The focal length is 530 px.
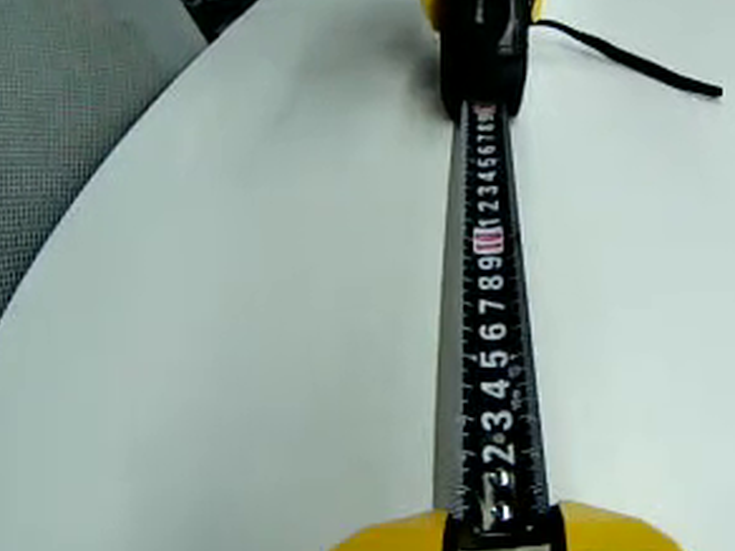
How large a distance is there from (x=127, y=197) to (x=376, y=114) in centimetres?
14.6

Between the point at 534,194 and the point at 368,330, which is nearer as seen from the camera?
the point at 368,330

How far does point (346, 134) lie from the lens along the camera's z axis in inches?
10.82

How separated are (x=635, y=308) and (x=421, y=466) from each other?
9.4 cm

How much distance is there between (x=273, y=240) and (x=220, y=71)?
20.7 centimetres

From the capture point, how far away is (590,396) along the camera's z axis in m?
0.152

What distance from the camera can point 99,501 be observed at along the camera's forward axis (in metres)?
0.154

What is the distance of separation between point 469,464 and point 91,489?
0.130 meters

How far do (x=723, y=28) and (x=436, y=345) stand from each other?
1.284 ft

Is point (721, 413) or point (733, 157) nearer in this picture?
point (721, 413)

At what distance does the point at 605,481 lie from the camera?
132mm

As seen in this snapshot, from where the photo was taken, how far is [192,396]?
178mm

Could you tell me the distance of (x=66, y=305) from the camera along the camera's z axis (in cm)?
22.1

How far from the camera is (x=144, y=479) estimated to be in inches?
6.22

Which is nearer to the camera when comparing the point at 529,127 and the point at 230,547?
the point at 230,547

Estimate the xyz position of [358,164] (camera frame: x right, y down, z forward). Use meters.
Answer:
(-0.005, -0.053, 0.253)

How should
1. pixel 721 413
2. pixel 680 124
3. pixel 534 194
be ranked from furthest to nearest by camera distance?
pixel 680 124
pixel 534 194
pixel 721 413

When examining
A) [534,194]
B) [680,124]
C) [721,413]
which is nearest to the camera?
[721,413]

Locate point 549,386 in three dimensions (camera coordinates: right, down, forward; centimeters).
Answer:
(5.6, 3.5, 15.7)

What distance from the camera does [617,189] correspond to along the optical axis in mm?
214

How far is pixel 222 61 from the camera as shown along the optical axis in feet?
1.250

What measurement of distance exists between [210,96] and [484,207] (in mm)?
227

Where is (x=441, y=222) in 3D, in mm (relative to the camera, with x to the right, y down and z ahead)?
(30, -22, 216)
